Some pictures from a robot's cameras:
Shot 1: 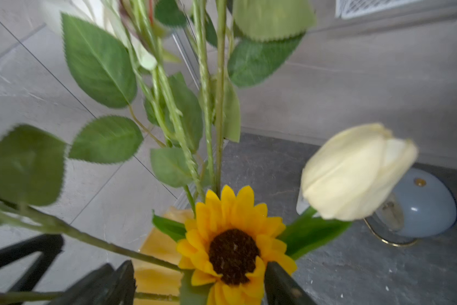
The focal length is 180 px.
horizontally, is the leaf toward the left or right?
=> left
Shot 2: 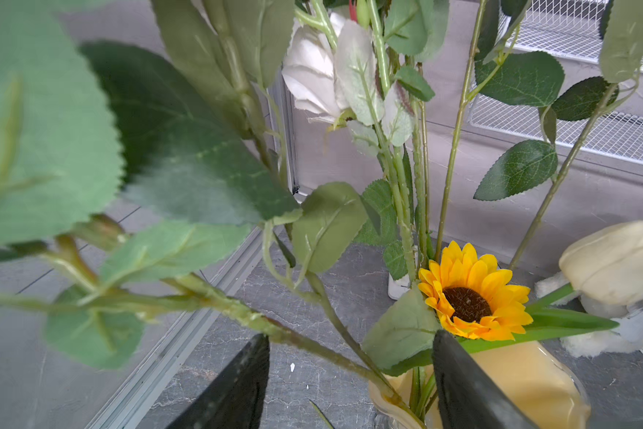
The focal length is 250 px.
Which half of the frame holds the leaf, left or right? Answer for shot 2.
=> right
